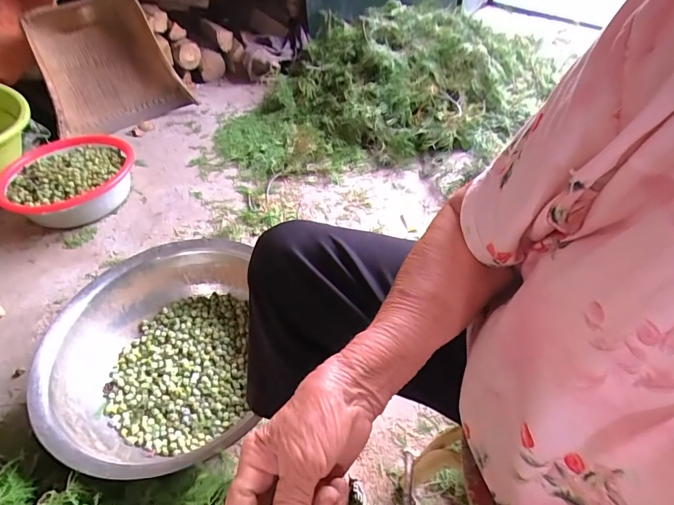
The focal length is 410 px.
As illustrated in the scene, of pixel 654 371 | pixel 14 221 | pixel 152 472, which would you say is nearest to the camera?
pixel 654 371

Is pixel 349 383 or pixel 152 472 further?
pixel 152 472

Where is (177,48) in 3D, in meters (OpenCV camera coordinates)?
(-0.626, -0.802, 1.547)

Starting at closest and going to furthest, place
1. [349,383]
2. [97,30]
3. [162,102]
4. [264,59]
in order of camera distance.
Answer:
[349,383] → [97,30] → [162,102] → [264,59]

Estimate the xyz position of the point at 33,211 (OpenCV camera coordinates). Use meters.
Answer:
(-0.771, -0.103, 1.004)

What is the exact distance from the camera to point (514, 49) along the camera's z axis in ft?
4.900

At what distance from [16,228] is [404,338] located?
1.214 metres

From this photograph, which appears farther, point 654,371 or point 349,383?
point 349,383

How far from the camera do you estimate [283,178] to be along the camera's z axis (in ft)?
3.981

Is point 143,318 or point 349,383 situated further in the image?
point 143,318

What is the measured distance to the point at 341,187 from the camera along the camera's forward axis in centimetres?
120.2

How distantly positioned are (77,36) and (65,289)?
2.807 feet

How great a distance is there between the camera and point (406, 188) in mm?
1176

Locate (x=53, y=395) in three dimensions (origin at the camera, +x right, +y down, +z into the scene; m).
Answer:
(-0.459, 0.231, 0.651)

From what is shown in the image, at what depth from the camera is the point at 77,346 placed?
75.3 centimetres

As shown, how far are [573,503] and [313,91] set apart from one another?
140.3cm

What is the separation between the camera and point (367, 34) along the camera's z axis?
1.444m

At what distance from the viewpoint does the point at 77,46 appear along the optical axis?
1.267m

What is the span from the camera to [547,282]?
0.843 ft

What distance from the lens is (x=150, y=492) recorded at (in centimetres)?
57.4

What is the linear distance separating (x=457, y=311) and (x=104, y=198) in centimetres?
107.3

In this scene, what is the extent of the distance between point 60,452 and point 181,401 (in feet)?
0.672

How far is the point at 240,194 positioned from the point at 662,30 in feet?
3.545
